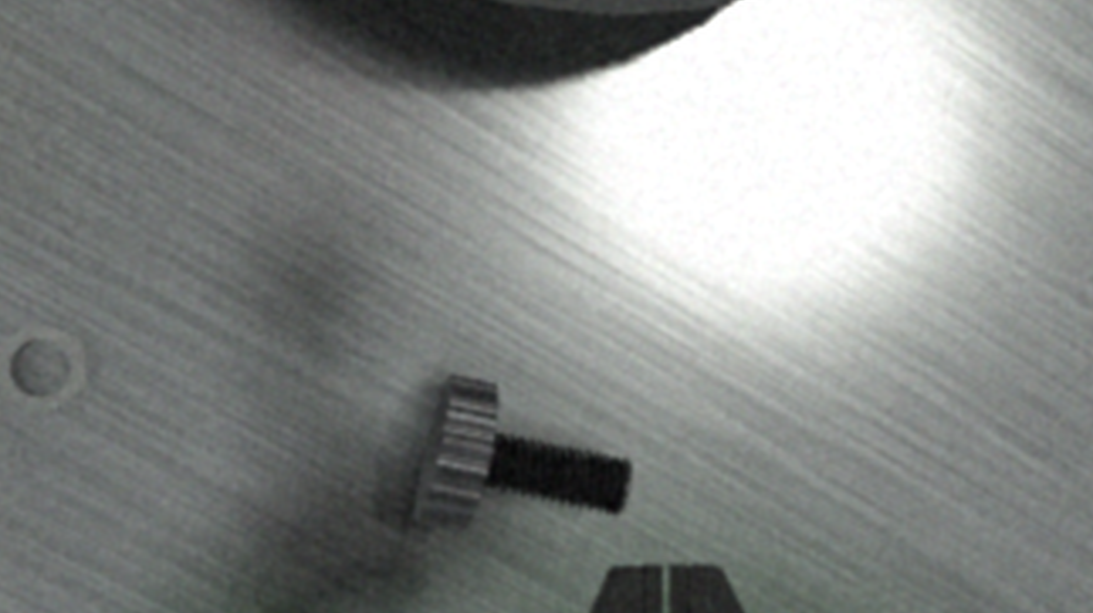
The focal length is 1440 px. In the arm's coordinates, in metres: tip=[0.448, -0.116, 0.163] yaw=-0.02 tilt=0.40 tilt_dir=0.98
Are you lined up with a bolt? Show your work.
Bolt: at (505, 462)
Spot straight below the gripper: (572, 498)
Offset right in the image ≈ -0.011 m
Offset up in the image ≈ 0.007 m
Image right, in the arm's axes = (cos(yaw), sin(yaw)) = (cos(-0.02), sin(-0.02)) = (1.000, -0.020)
Image up, in the arm's axes = (-sin(yaw), cos(yaw)) = (0.020, 1.000)
Move = offset right · image right + offset up · image up = -0.011 · (1.000, -0.020) + 0.007 · (0.020, 1.000) = (-0.011, 0.007) m
New position = tip + move = (0.448, -0.116) + (-0.011, 0.007) = (0.437, -0.109) m
Length of the move = √((-0.011)² + 0.007²) = 0.013 m
Lined up (within 0.02 m)? 0.013 < 0.02, so yes
